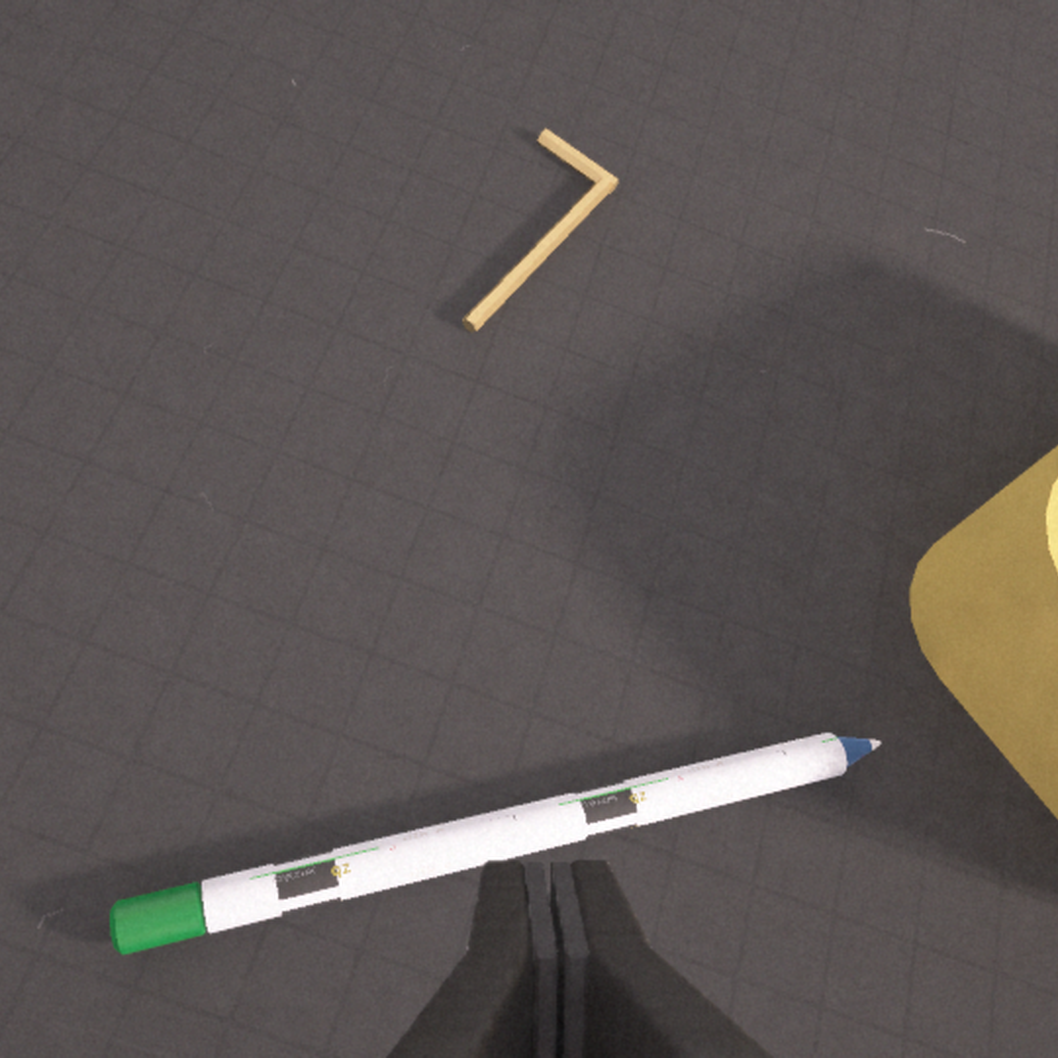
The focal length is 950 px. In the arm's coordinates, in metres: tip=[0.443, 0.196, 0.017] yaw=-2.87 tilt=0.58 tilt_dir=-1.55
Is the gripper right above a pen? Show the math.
Pen: pixel (473, 841)
Spot straight below the gripper: (467, 939)
Error right in the picture: about -0.001 m
Error up in the picture: about 0.016 m
Picture right, in the arm's axes = (cos(yaw), sin(yaw)) = (cos(-2.87), sin(-2.87)) = (-0.963, -0.268)
Picture up, in the arm's axes = (-sin(yaw), cos(yaw)) = (0.268, -0.963)
Move = error right * picture right + error up * picture up = -0.001 * (-0.963, -0.268) + 0.016 * (0.268, -0.963) = (0.005, -0.015) m
Target = tip + move = (0.443, 0.196) + (0.005, -0.015) = (0.448, 0.181) m
Length of the move = sqrt(0.005^2 + (-0.015)^2) = 0.016 m
Lined up (within 0.02 m)? 0.016 < 0.02, so yes
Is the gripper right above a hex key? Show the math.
Hex key: pixel (553, 234)
Spot straight below the gripper: (467, 939)
Error right in the picture: about 0.021 m
Error up in the picture: about 0.157 m
Picture right, in the arm's axes = (cos(yaw), sin(yaw)) = (cos(-2.87), sin(-2.87)) = (-0.963, -0.268)
Picture up, in the arm's axes = (-sin(yaw), cos(yaw)) = (0.268, -0.963)
Move = error right * picture right + error up * picture up = 0.021 * (-0.963, -0.268) + 0.157 * (0.268, -0.963) = (0.022, -0.157) m
Target = tip + move = (0.443, 0.196) + (0.022, -0.157) = (0.465, 0.039) m
Length of the move = sqrt(0.022^2 + (-0.157)^2) = 0.159 m
Lined up (within 0.02 m)? 0.159 >= 0.02, so no
